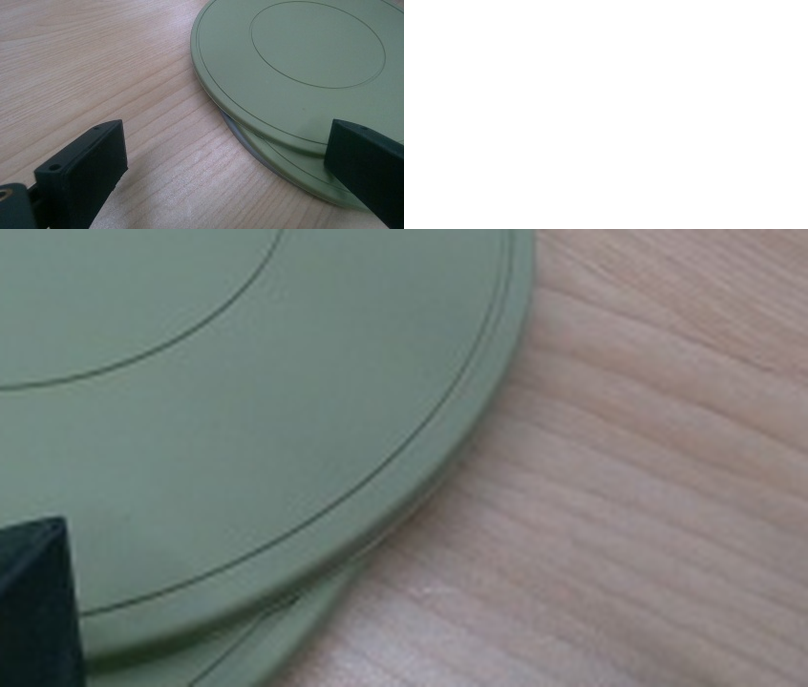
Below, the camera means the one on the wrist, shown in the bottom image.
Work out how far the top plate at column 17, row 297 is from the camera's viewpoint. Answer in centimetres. approx. 11 cm
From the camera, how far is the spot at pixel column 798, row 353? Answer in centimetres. approx. 15 cm
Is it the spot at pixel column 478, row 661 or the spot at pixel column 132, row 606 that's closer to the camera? the spot at pixel column 132, row 606
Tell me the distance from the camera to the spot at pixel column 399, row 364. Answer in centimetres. approx. 11 cm
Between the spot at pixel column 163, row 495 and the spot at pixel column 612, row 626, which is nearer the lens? the spot at pixel column 163, row 495
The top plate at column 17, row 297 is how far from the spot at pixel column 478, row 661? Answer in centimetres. approx. 8 cm
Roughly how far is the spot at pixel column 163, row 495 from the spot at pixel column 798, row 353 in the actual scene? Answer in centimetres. approx. 11 cm
